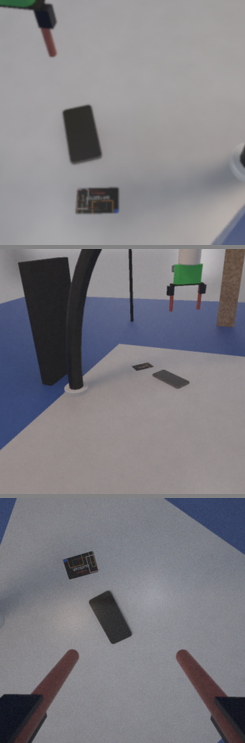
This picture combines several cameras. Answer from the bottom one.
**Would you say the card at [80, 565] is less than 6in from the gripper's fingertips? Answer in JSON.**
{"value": false}

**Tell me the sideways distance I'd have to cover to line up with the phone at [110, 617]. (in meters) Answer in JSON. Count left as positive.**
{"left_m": 0.046}

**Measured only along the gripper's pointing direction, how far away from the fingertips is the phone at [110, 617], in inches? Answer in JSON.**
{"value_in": 10.3}

